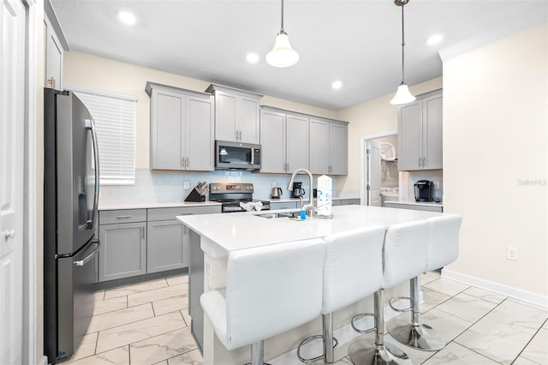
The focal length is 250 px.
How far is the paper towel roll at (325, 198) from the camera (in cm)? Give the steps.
Edges: (324, 174), (323, 216)
Actual size ≈ 31.5 cm
Size in pixels = √((324 − 323)² + (216 − 174)²) = 42 px
Depth = focal length × actual size / size in pixels = 250 × 31.5 / 42 = 187.5 cm
